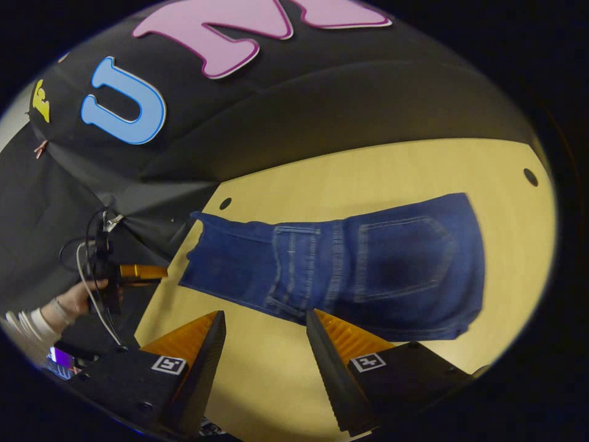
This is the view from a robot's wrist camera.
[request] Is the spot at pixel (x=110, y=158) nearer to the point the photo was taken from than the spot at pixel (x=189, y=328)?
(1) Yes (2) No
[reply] 2
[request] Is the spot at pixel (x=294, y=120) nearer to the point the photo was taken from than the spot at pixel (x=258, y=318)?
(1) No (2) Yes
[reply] 1
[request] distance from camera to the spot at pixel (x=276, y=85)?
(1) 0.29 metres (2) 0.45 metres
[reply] 1
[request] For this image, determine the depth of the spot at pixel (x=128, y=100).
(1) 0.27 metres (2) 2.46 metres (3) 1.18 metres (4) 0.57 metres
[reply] 1
